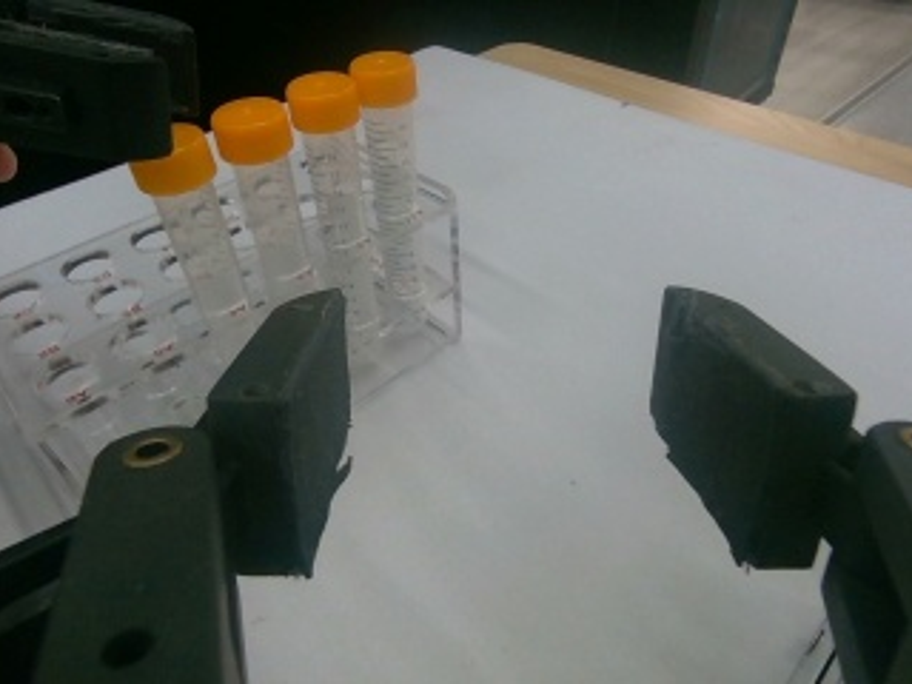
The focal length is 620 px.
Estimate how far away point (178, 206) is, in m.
0.163
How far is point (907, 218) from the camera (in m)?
0.330
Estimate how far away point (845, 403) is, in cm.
6.5
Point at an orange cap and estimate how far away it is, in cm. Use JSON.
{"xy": [172, 175], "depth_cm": 15.6}
